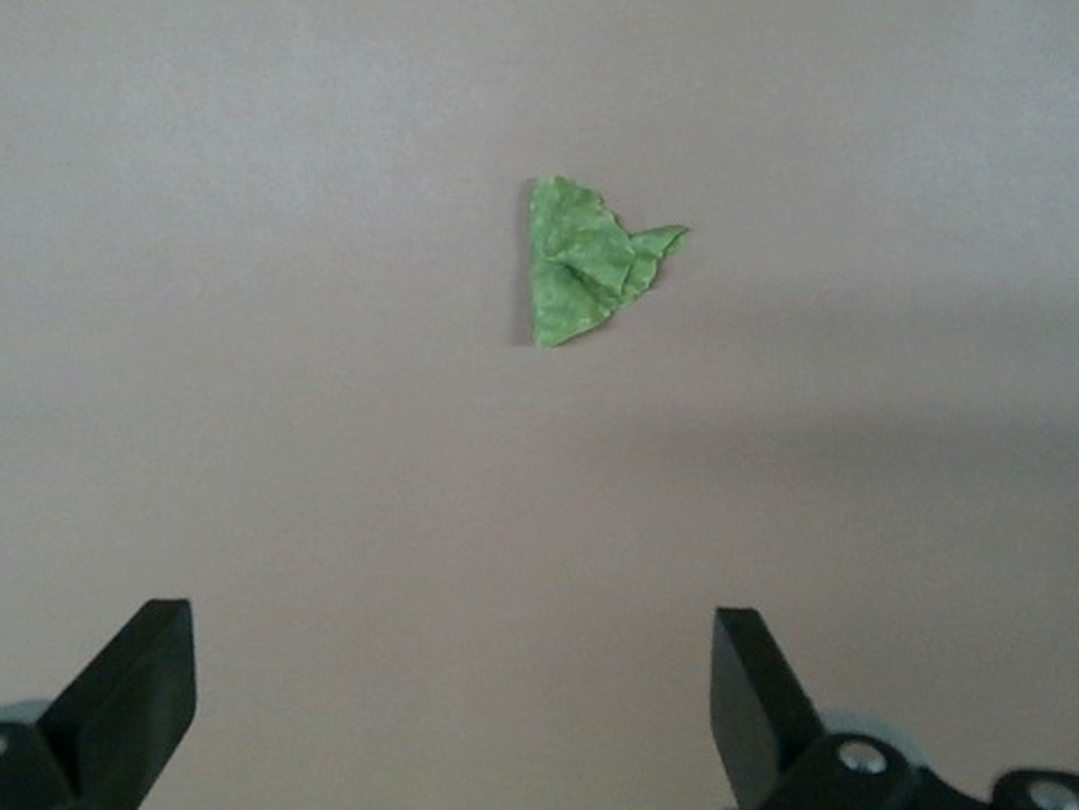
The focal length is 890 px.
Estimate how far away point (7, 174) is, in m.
0.622
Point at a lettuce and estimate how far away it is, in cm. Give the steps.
Pixel: (583, 255)
Opposite edges: (549, 348), (609, 207)
Span in the image = sqrt((609 - 549)**2 + (348 - 207)**2) = 153 px
True span ~ 10.3 cm
Distance = focal length * true span / span in the image = 890 * 10.3 / 153 = 59.9 cm
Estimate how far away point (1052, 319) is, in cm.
58.8
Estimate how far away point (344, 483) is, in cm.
63.1
